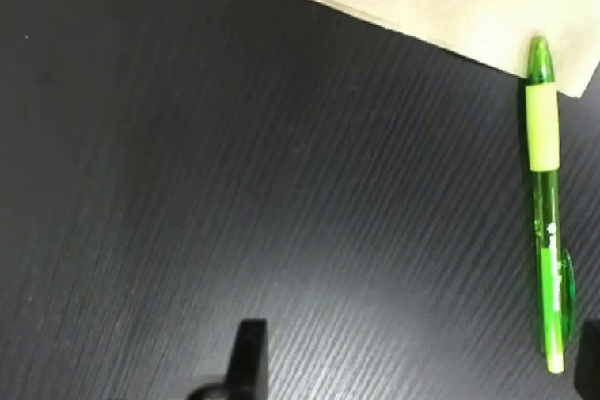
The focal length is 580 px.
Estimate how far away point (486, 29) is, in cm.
21.2
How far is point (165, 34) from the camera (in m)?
0.23
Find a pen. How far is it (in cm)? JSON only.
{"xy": [541, 89], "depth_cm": 21.5}
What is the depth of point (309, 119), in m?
0.23
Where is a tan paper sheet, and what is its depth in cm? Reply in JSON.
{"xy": [481, 23], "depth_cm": 21.2}
